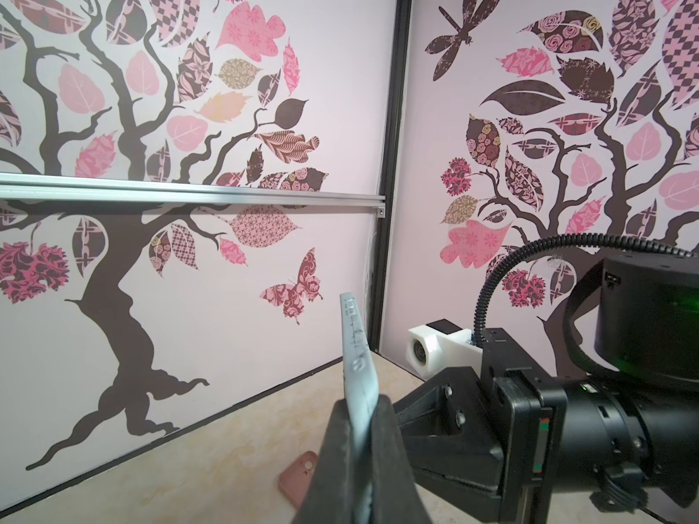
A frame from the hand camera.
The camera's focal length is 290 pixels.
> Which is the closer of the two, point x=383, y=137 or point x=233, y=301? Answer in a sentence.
Between point x=233, y=301 and point x=383, y=137, the nearer to the camera turns out to be point x=233, y=301.
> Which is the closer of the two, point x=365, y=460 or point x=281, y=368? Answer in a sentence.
Between point x=281, y=368 and point x=365, y=460, the nearer to the camera turns out to be point x=365, y=460.
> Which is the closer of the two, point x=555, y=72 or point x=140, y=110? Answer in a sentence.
Between point x=140, y=110 and point x=555, y=72, the nearer to the camera turns out to be point x=140, y=110.
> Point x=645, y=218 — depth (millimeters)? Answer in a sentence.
Point x=645, y=218 is at a depth of 486 millimetres.
